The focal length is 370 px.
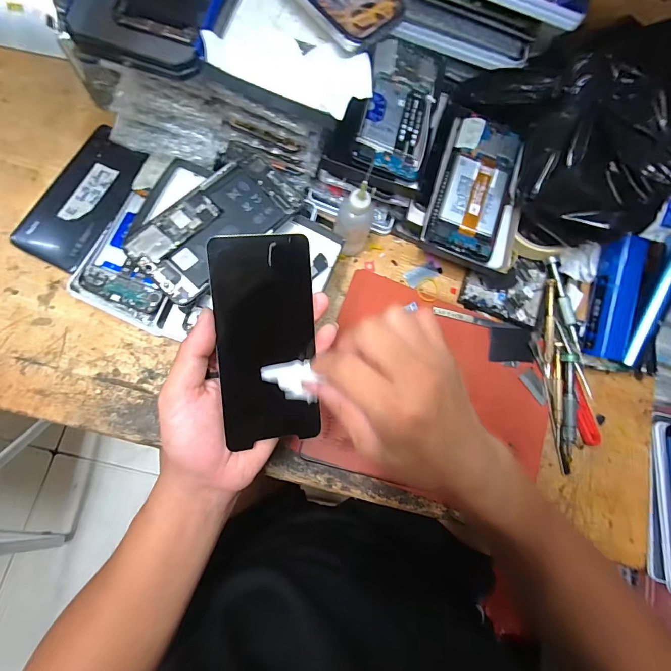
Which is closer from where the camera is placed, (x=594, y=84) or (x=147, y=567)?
(x=147, y=567)

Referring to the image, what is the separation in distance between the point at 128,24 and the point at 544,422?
0.516 metres

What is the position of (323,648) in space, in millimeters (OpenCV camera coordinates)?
(-9, 226, 267)

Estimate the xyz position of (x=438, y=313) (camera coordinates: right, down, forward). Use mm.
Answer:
(114, -25, 408)

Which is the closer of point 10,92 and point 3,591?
point 10,92

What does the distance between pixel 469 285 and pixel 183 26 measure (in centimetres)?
35.5

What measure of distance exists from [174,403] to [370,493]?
0.710 feet

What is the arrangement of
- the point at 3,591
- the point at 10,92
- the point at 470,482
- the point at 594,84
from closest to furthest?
the point at 470,482 → the point at 594,84 → the point at 10,92 → the point at 3,591

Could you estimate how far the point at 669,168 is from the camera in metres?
0.271

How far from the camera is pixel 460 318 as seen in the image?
40.9 centimetres

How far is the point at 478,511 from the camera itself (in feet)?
0.796

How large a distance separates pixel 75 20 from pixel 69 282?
20.7 centimetres

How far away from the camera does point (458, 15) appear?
380 millimetres

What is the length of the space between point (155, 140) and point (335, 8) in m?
0.191

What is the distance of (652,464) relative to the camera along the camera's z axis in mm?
427

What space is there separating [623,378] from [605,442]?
3.26 inches

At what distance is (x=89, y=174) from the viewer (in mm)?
375

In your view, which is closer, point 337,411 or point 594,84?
point 337,411

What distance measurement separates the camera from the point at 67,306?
35.9 centimetres

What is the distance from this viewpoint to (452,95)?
16.52 inches

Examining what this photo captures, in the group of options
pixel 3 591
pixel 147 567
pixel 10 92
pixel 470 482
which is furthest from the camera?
pixel 3 591

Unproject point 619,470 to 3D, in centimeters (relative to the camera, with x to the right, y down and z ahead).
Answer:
(30.9, 14.7, 40.1)

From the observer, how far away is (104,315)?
1.189ft
